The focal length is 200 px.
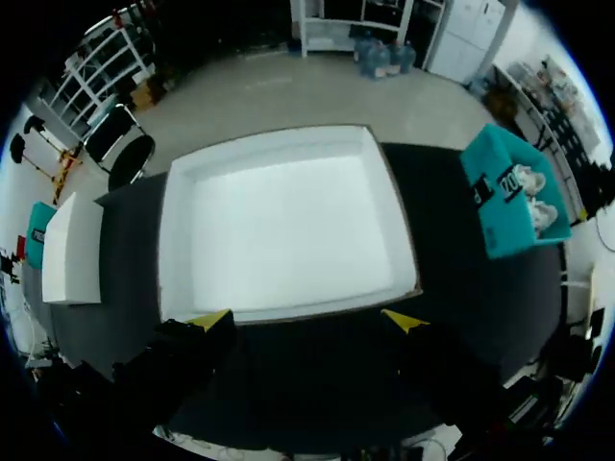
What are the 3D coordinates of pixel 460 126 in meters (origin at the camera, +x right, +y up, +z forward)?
(1.577, 1.147, 1.434)

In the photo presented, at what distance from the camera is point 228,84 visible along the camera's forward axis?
1.582 m

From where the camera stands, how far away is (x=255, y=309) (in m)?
0.328

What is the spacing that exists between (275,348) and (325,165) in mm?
362

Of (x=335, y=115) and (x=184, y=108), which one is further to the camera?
(x=184, y=108)

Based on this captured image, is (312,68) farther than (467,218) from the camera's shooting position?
Yes

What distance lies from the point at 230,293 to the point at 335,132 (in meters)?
0.340

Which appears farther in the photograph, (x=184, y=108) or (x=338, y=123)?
(x=184, y=108)

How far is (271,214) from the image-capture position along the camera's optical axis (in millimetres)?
372

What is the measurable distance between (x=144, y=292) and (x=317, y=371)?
0.401m

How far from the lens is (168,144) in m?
1.374

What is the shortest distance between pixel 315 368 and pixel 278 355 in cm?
6.9

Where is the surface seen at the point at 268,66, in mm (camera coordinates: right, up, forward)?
(-458, 1924, 1668)

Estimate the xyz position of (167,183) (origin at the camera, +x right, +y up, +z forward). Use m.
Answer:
(-0.250, 0.093, 0.287)

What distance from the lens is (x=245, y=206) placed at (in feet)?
1.235

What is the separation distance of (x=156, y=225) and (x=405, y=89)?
2381 millimetres

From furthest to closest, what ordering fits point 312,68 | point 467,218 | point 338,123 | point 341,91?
1. point 312,68
2. point 341,91
3. point 338,123
4. point 467,218

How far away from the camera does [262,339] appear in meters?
0.316

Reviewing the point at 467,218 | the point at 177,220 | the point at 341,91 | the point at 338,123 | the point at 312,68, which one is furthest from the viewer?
the point at 312,68

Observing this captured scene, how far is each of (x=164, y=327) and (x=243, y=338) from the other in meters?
0.285

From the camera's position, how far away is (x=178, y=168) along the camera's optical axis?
12.37 inches

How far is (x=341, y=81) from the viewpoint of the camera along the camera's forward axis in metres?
1.557

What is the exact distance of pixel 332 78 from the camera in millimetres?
1573
